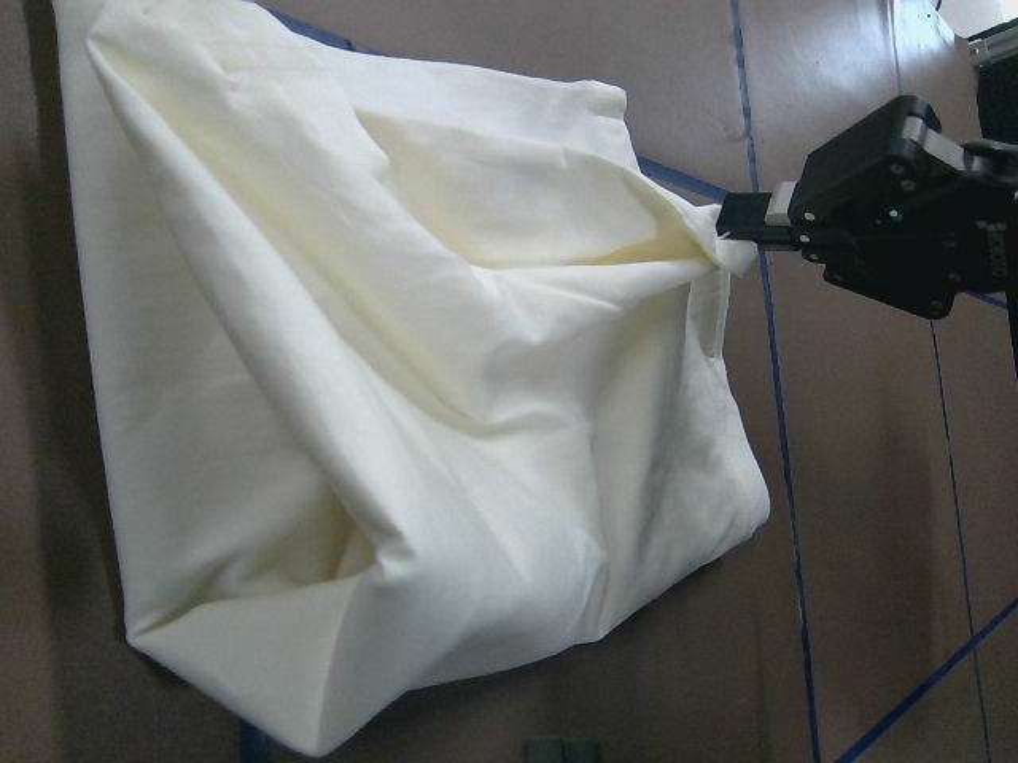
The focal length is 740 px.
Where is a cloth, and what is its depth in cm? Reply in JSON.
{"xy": [358, 231], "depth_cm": 23.9}
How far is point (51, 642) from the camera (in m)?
0.19
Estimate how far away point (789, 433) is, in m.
0.53
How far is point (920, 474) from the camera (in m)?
0.73
